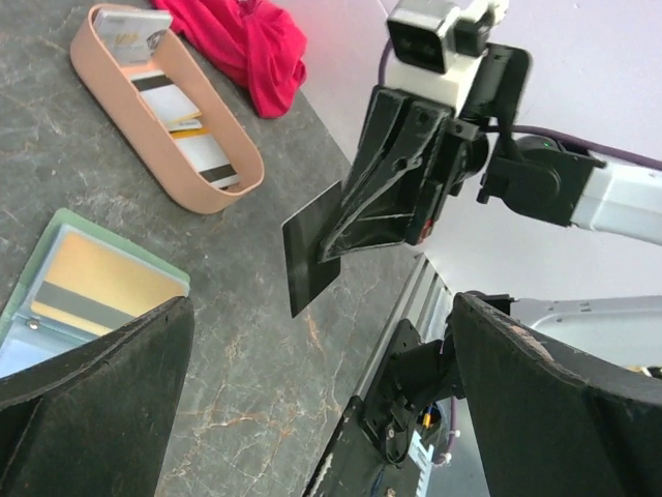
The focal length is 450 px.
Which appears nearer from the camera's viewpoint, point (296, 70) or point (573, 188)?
point (573, 188)

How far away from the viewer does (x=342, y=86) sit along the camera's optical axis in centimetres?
71.7

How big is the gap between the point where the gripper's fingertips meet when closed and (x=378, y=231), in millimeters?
185

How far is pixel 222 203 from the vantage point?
0.385 meters

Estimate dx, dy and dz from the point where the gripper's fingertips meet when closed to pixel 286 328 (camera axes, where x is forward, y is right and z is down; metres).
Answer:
(0.270, -0.039, 0.056)

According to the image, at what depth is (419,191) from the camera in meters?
0.318

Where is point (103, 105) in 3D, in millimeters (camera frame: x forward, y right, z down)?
(359, -184, -116)

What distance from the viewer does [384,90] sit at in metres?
0.310

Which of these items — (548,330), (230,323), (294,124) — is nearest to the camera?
(230,323)

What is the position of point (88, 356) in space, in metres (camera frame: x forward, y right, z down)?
(0.093, -0.051, 0.023)

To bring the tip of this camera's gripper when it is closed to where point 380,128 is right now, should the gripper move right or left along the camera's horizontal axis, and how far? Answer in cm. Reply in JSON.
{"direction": "right", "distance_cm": 3.7}

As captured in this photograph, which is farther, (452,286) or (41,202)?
(452,286)

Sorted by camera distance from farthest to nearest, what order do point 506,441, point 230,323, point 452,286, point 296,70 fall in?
1. point 452,286
2. point 296,70
3. point 230,323
4. point 506,441

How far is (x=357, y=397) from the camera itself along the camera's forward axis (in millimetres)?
454

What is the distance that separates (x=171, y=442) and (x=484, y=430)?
231mm

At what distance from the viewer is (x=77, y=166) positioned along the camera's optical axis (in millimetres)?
324

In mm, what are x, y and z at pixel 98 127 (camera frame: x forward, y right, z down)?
(356, -187, -97)

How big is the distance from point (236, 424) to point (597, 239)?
1.984 feet

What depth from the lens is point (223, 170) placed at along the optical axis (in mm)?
433

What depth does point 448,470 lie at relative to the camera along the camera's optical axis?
0.518m

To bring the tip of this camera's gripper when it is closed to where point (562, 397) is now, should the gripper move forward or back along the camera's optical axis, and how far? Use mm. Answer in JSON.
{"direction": "back", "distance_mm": 69}

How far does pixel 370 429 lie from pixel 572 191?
278 mm

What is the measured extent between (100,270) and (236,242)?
152 mm

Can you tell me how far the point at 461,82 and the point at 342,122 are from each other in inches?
17.83

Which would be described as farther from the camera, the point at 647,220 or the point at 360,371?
the point at 360,371

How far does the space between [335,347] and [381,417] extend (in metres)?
0.084

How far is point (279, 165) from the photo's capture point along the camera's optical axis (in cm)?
54.7
